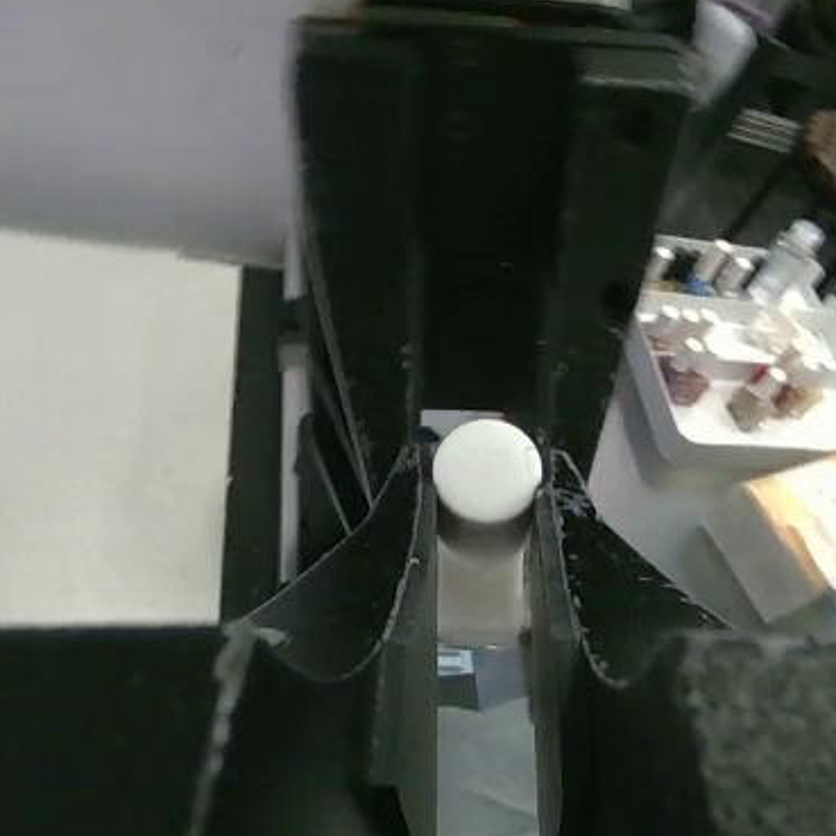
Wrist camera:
Operator: If you stood behind the lens, would the white bottle cap at (488, 461) be on your right compared to the small bottle at (796, 250)? Format: JSON
Robot: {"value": "no"}
Operator: Is more or less of the small bottle at (796, 250) found on the photo's right half than on its left half? Format: JSON
Robot: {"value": "more"}
